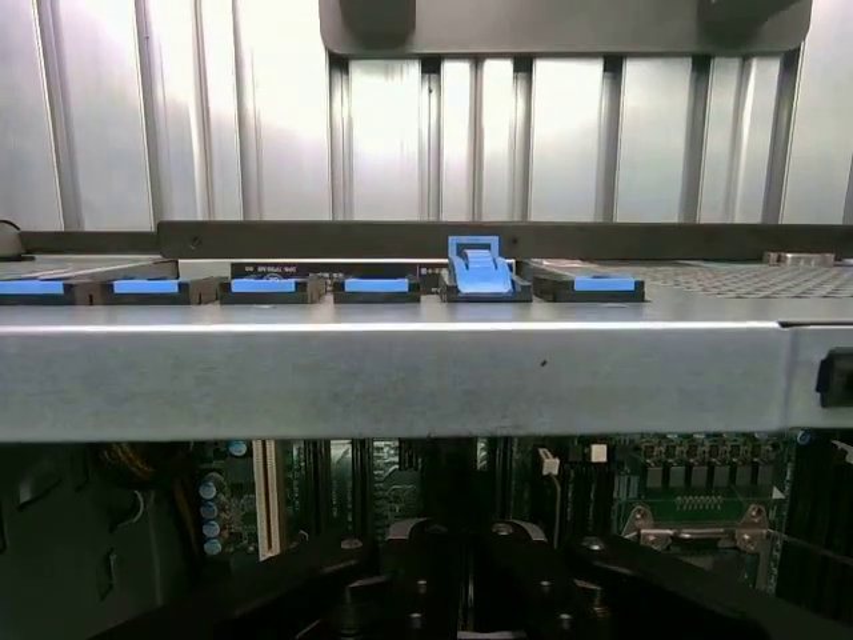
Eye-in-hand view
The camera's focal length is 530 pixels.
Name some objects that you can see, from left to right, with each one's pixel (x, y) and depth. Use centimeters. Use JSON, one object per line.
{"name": "blue latch", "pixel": [29, 286], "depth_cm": 9.1}
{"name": "black plastic part", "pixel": [56, 242], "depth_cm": 22.8}
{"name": "blue latch", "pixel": [120, 287], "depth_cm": 9.2}
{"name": "black plastic part", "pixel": [201, 291], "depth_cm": 9.4}
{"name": "blue capacitor", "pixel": [211, 528], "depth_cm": 23.1}
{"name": "blue latch", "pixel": [237, 286], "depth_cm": 9.5}
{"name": "blue capacitor", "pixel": [239, 448], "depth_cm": 22.4}
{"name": "black plastic part", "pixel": [309, 291], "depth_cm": 9.4}
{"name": "black plastic part", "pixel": [321, 240], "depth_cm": 22.4}
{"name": "blue latch", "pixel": [369, 286], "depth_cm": 9.5}
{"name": "black plastic part", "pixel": [413, 294], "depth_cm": 9.3}
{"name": "blue latch", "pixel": [476, 266], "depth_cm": 10.6}
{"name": "black plastic part", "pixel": [521, 292], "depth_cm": 9.8}
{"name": "black plastic part", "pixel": [547, 288], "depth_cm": 10.0}
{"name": "blue latch", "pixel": [596, 283], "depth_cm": 9.6}
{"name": "metal server chassis", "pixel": [677, 360], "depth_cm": 7.5}
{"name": "black plastic part", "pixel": [835, 376], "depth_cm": 7.7}

